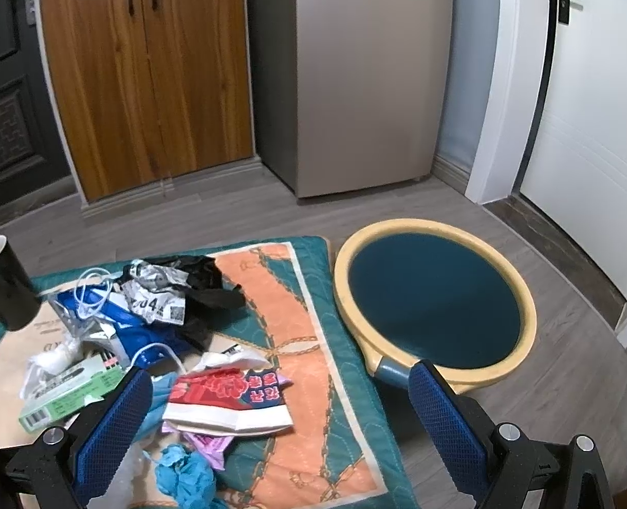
How far away does the surface at x=425, y=254 sit from the point where this was shot? Tell me briefly.
Answer:
I'd estimate 0.460 m.
Which of the two, the surface at x=419, y=370 or the surface at x=187, y=304, is further from the camera? Tell me briefly.
Answer:
The surface at x=187, y=304, it's more distant.
Find the distance between the surface at x=177, y=356 and the camera. Tell me briefly.
Answer:
About 0.266 m from the camera.
How far apart are the surface at x=90, y=413 and the surface at x=293, y=406 in real space, point to point? Tell me briefly.
Answer:
Somewhere around 0.221 m.
Work out how far the surface at x=293, y=406 is from the camera's viewpoint. Tell me briefly.
Answer:
I'd estimate 0.261 m.
Camera distance of the surface at x=253, y=293? Tell me briefly.
Answer:
Close to 0.368 m.
Estimate the camera's range to the surface at x=90, y=413. Tell me briefly.
Answer:
Depth: 0.065 m.
